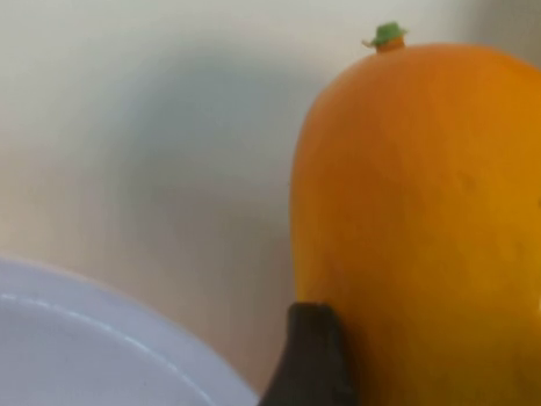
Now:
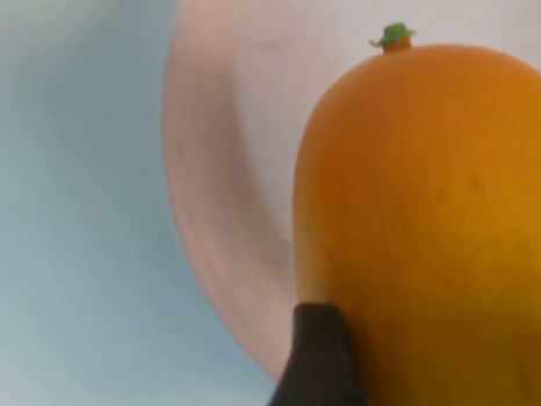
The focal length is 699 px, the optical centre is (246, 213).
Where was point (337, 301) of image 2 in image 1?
on the gripper
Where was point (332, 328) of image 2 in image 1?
on the gripper
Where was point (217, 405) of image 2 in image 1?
out of view
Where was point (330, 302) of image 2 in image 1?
on the gripper
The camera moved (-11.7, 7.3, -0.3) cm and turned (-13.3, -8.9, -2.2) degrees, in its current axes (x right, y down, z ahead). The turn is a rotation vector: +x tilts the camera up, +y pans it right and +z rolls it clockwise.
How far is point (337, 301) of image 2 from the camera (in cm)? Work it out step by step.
In image 1: it moves with the camera, so can't triangulate
Depth by eye ≈ 11.5 cm
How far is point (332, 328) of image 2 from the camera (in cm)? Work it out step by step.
In image 1: it moves with the camera, so can't triangulate
Depth by eye ≈ 10.3 cm
